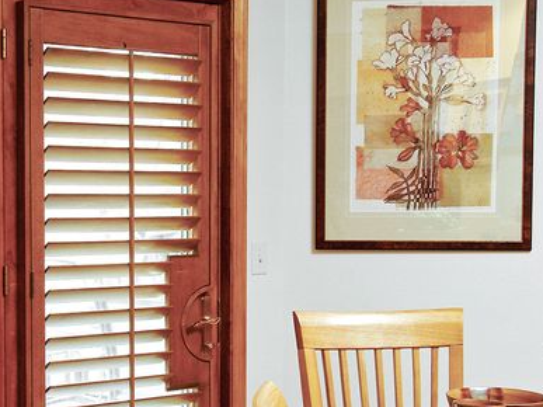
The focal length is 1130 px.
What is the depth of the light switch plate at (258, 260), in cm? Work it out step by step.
Opposite edges: (259, 242), (259, 276)
True span: about 11.8 cm
Span in pixels = 276 - 242 = 34 px
Depth = focal length * true span / span in pixels = 1130 * 11.8 / 34 = 392.2 cm
